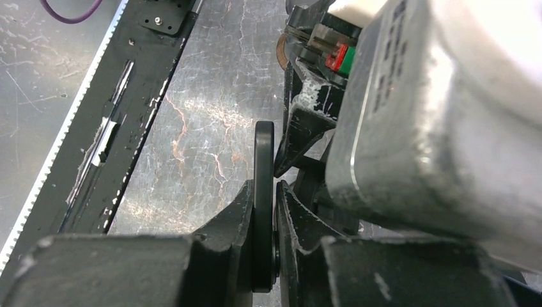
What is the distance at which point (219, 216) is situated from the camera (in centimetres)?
9.5

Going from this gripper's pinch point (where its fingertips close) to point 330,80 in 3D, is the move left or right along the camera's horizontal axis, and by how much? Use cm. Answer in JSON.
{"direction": "right", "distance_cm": 2.1}

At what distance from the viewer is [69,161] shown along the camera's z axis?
0.404 metres

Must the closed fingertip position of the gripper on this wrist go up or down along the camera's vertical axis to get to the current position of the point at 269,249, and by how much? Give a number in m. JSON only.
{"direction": "down", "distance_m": 0.019}

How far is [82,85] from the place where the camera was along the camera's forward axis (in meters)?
0.425

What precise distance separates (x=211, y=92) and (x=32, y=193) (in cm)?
30.0

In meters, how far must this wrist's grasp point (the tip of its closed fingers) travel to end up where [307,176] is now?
0.041

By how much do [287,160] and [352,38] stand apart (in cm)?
8.7

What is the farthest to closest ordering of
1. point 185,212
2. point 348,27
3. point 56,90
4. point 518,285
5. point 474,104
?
point 56,90 → point 185,212 → point 518,285 → point 348,27 → point 474,104

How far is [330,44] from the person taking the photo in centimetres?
8.6

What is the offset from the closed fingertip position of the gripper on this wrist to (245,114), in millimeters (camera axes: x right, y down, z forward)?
(-34, -75, 256)

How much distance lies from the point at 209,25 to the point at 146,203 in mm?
288

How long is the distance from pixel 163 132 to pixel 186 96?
0.208 ft

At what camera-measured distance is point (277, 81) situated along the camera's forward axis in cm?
41.1

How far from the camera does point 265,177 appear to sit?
10.7 centimetres

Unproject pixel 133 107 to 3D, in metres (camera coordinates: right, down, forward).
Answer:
(-0.205, -0.071, 0.416)

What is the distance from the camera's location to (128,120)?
1.355 ft

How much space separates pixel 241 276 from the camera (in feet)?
0.223

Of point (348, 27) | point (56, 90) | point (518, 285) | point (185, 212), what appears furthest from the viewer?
point (56, 90)

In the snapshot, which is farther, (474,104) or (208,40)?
(208,40)

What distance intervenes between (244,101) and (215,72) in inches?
2.58

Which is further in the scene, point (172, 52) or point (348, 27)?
point (172, 52)

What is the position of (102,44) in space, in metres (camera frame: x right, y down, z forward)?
(-0.265, -0.175, 0.435)

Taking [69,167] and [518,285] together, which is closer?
[518,285]

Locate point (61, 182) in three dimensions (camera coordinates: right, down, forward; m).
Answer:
(-0.304, 0.041, 0.399)

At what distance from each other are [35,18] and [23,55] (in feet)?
0.221

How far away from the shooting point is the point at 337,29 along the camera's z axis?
0.082 meters
